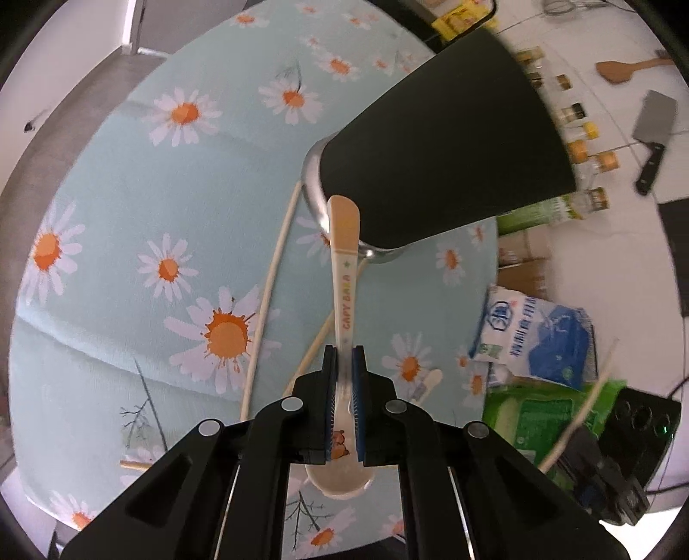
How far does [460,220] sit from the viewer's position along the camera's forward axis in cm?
14.6

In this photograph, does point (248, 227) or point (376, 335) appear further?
point (376, 335)

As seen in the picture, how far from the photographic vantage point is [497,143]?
0.090 metres

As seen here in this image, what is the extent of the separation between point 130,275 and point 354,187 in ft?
0.479

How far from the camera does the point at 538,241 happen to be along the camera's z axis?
298 mm

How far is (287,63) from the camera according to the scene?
0.627 feet

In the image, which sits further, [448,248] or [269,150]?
[448,248]

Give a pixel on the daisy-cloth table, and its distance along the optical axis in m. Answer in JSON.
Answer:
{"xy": [129, 259], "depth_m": 0.113}

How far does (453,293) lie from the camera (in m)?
0.279

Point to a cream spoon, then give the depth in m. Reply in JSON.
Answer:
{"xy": [347, 276], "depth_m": 0.125}

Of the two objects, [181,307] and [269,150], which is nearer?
[181,307]

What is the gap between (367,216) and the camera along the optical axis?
0.559ft

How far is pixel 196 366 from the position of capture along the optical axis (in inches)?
5.11

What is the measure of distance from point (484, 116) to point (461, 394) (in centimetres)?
27.9

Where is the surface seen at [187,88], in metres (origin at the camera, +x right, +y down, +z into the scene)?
(-0.123, -0.155, 0.134)

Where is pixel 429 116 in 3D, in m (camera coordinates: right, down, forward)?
(0.040, -0.082, 0.104)

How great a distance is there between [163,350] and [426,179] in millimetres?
170

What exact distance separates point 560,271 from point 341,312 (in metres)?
0.390

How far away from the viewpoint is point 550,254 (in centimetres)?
29.5
